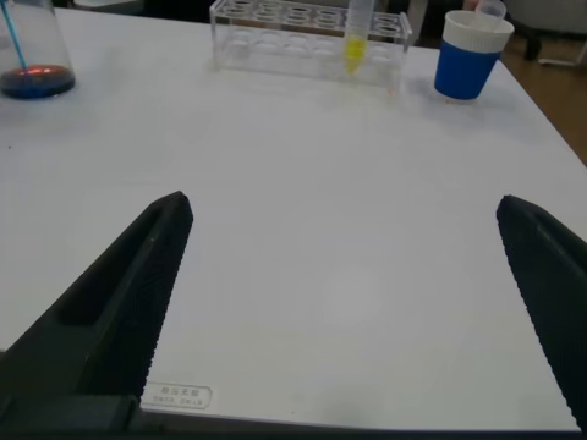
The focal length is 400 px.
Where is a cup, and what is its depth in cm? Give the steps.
Position in the image: (471, 47)
Edges: (457, 98), (477, 29)
Apparent size = sqrt((477 - 457)**2 + (98 - 29)**2) = 72 px
True size ~ 8.3 cm
Depth = focal length * true size / apparent size = 400 * 8.3 / 72 = 46.1 cm
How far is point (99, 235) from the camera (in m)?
0.29
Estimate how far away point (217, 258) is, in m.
0.28
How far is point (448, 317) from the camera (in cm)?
26.4
